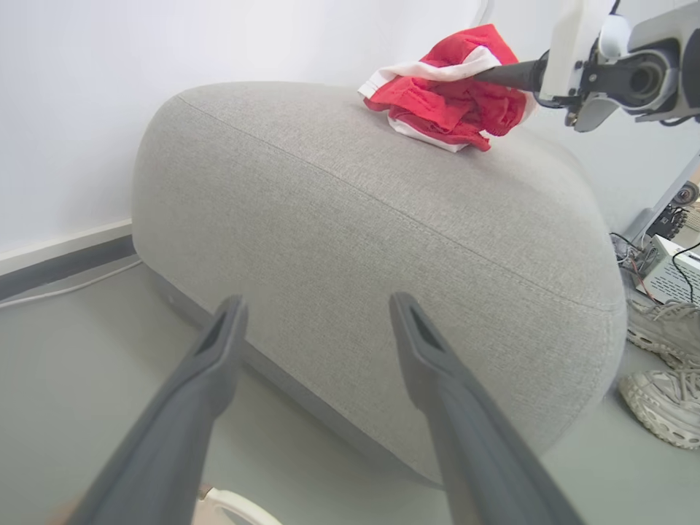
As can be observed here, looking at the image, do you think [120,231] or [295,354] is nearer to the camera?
[295,354]

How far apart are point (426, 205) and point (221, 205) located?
201 millimetres

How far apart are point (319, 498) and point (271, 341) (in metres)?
0.22

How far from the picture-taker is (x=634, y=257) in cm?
120.6

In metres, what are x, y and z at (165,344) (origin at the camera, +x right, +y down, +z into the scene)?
(-0.276, 0.123, 0.514)

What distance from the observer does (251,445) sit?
0.44 m

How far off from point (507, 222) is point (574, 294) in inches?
3.09

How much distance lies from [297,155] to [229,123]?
9.0 cm

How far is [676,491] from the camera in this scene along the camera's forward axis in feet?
1.81

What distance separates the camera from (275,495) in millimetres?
403

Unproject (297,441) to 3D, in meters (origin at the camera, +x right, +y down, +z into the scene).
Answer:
(-0.069, 0.240, 0.464)

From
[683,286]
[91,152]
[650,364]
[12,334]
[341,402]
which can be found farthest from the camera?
[683,286]

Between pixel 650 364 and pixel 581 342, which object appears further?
pixel 650 364

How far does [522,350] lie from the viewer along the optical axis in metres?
0.28

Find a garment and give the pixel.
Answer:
[448,102]

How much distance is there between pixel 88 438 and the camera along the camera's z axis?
36.8 centimetres

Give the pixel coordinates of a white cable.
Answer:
(2, 305)

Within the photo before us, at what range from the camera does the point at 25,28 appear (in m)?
0.36

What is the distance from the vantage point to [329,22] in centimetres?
78.0
